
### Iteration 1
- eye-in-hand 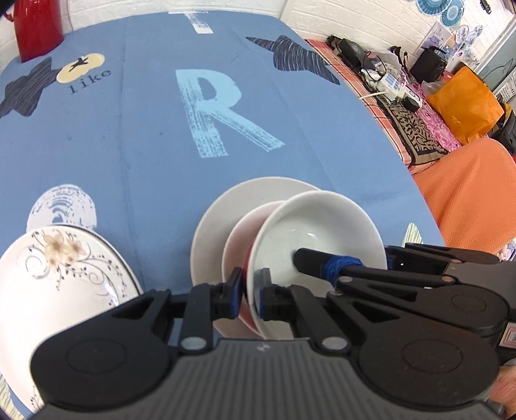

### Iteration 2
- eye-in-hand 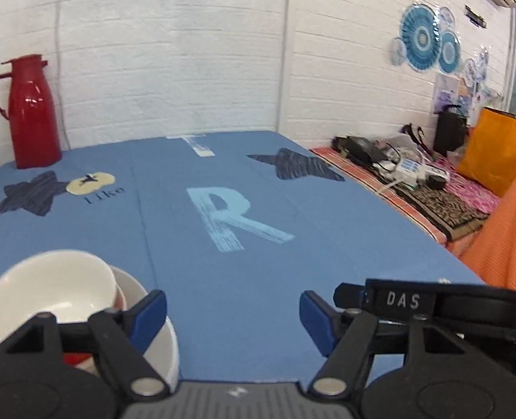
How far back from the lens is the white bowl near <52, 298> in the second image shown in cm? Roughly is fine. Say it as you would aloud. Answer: Twenty-one centimetres.
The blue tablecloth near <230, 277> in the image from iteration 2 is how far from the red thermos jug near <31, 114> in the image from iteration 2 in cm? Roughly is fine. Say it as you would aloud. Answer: Sixty-four centimetres.
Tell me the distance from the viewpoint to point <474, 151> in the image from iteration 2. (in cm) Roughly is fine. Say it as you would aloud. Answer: One hundred two centimetres.
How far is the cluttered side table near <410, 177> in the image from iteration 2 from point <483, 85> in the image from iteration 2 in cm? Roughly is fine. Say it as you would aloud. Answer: One hundred seventeen centimetres.
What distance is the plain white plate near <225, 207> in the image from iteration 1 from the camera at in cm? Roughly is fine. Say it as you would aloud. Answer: Nineteen centimetres.
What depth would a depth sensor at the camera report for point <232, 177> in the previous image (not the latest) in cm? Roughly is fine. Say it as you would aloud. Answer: Twenty-seven centimetres.
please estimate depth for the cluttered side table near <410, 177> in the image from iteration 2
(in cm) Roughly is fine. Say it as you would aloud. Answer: Ninety centimetres.
